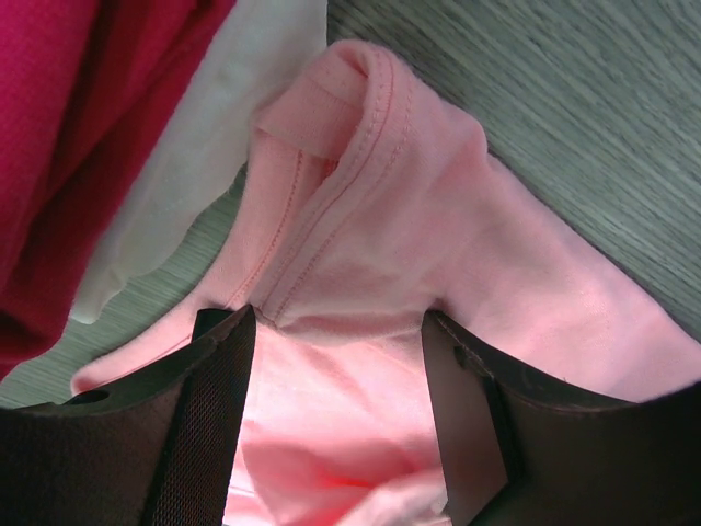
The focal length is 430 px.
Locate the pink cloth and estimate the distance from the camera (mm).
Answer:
(372, 197), 114 mm

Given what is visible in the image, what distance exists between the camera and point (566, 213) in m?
0.13

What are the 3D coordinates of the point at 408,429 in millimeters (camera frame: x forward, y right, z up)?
(178, 23, -68)

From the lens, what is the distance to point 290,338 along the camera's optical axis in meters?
0.15

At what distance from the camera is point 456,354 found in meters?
0.11

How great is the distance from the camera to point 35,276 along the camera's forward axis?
7.3cm

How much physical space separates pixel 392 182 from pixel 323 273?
0.04 metres

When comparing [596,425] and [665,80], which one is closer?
[596,425]

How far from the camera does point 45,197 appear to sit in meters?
0.06

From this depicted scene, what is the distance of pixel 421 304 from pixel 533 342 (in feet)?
0.15

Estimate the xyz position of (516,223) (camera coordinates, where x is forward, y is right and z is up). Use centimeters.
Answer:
(12.6, 4.8, 1.2)

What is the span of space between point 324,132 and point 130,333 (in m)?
0.11

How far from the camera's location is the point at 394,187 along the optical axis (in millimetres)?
113

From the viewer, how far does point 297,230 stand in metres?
0.12

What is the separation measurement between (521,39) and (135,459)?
118 mm

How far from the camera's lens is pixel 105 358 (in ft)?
0.55

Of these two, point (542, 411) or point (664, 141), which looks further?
point (664, 141)

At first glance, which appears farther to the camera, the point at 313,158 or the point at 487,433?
the point at 313,158
